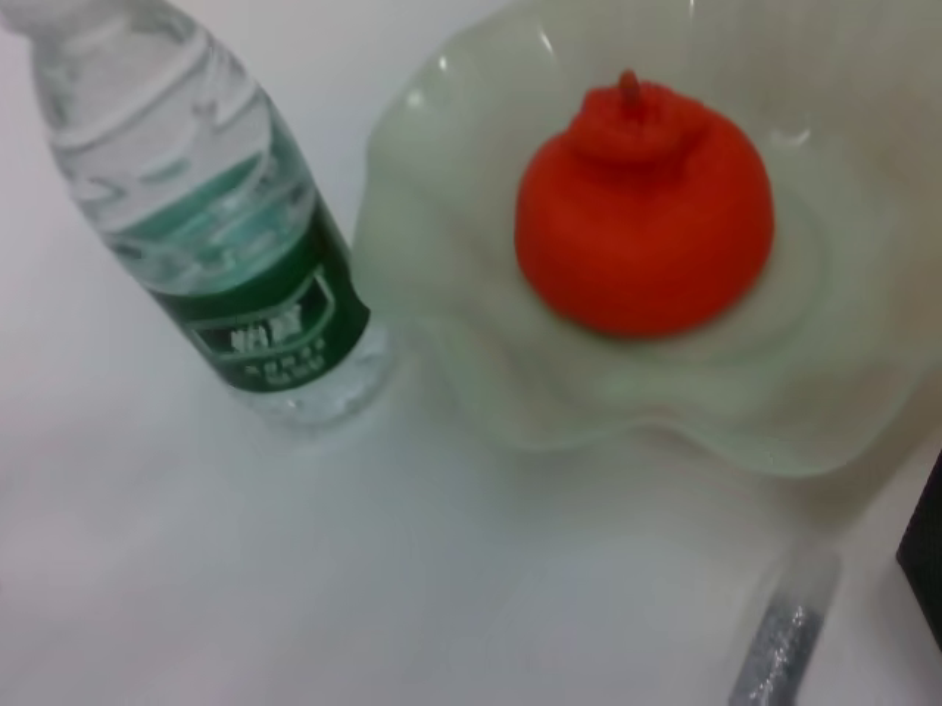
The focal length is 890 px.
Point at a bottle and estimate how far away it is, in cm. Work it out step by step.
Pixel: (222, 221)
Opposite edges: (112, 252), (287, 128)
Apparent size = √((287 − 112)² + (252 − 128)²) = 214 px
Actual size ≈ 5.9 cm
Depth = focal length × actual size ÷ apparent size = 890 × 5.9 ÷ 214 = 24.5 cm
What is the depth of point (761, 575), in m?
0.251
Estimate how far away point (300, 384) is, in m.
0.290
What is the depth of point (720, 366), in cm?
28.9
